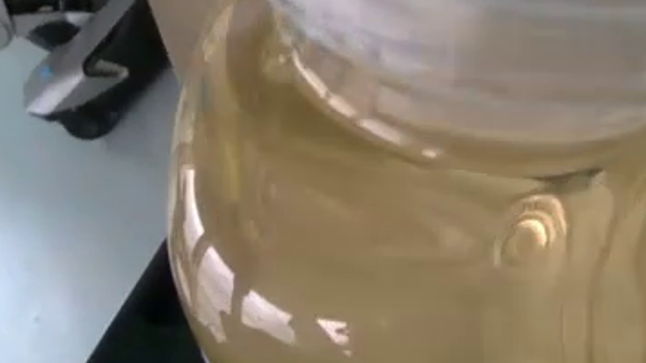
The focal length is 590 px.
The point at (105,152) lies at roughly 172 cm from the camera.
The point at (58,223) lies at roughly 170 cm from the camera.
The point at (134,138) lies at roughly 168 cm from the camera.
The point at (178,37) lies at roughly 47 cm from the camera.
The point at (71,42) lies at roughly 160 cm from the camera.
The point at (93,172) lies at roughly 171 cm from the camera.
